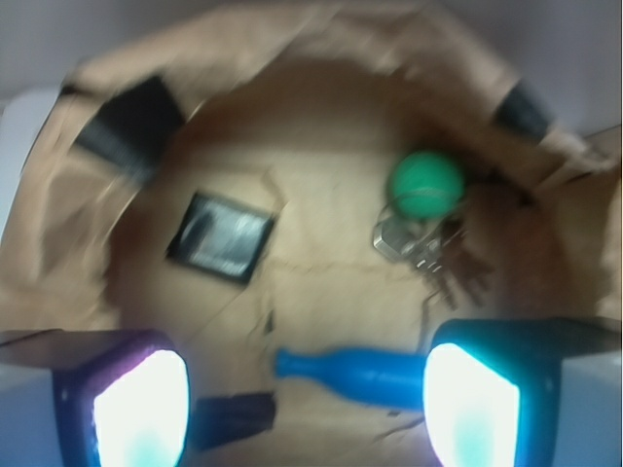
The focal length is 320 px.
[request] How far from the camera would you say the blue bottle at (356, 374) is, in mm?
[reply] 178 mm
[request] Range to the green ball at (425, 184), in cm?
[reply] 17.6 cm
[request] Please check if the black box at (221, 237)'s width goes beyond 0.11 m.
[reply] no
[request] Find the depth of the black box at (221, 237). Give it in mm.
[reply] 174 mm
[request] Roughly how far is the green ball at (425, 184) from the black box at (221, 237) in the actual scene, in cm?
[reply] 11.6 cm
